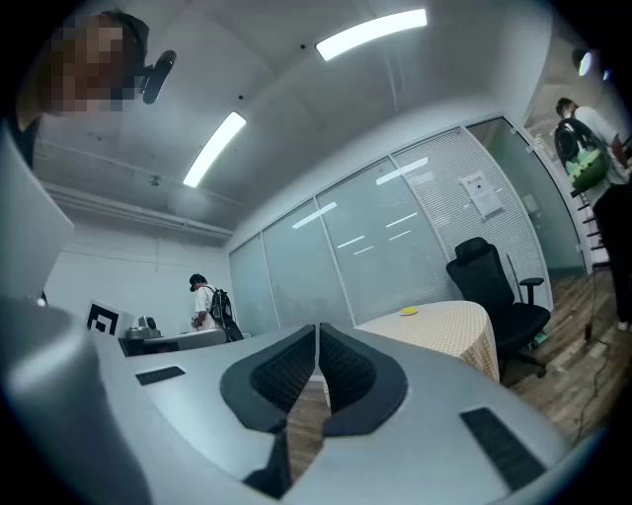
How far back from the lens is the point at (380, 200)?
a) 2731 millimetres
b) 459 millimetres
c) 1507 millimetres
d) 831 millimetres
c

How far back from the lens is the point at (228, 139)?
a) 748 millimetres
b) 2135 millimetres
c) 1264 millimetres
c

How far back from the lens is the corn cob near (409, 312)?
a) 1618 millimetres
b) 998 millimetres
b

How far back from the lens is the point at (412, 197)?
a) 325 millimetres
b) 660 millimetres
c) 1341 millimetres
c

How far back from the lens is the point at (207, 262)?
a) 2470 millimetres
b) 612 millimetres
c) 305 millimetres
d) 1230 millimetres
a

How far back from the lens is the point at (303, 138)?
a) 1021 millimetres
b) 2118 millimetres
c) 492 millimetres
b

